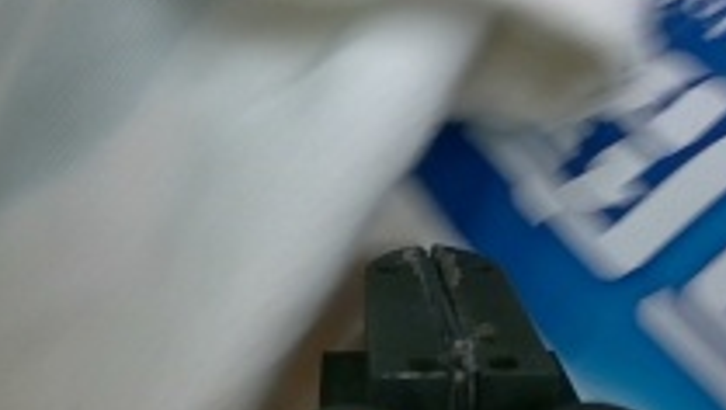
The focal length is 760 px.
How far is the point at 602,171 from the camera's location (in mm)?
119

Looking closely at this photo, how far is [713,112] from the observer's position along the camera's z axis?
4.73 inches

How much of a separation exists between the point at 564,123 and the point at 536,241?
0.020m

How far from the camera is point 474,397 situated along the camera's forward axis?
0.077 m

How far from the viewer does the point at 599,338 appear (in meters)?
0.113

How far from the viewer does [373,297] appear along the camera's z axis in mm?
94

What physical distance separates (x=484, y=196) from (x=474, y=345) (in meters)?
0.042

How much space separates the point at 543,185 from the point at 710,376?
0.038 m

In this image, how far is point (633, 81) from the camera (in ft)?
0.403

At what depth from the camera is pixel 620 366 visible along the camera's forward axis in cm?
11.1

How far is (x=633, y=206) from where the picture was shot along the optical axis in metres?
0.117

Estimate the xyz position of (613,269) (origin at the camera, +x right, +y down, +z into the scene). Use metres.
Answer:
(0.039, 0.010, 0.115)

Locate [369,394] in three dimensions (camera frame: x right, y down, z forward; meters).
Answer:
(0.001, 0.020, 0.078)

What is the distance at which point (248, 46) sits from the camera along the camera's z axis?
98mm

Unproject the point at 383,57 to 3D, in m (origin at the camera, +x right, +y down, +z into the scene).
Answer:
(0.003, -0.018, 0.093)
